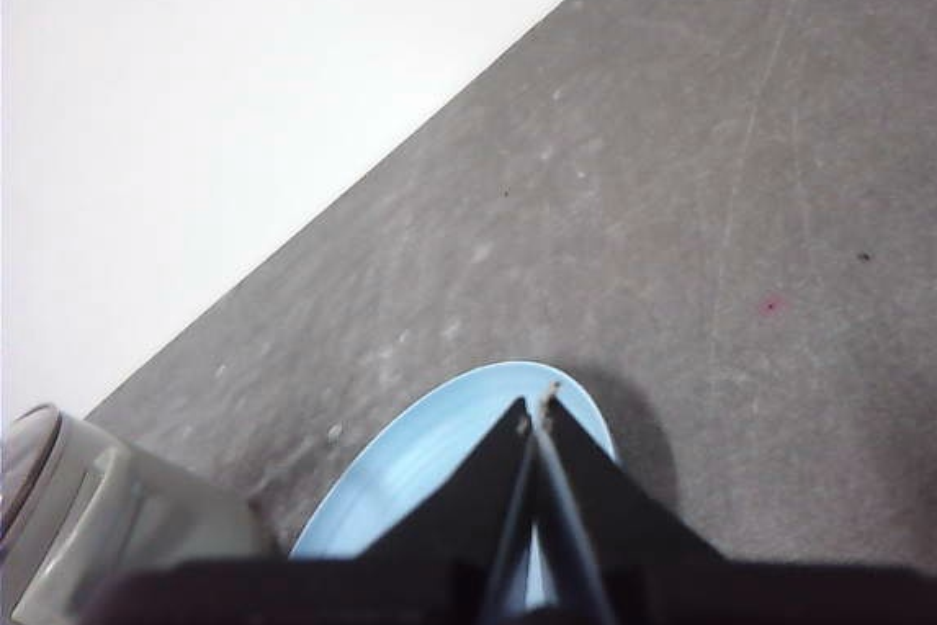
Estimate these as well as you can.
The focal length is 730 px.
1. Horizontal alignment with the blue plate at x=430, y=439 requires moving which way, left or right?
left
2. What's the forward offset of the blue plate from the fingertips along the tool axis (millimeters)?
192 millimeters
3. Would you say the end effector should go up or down, in its camera view, to point directly at the blue plate?
down
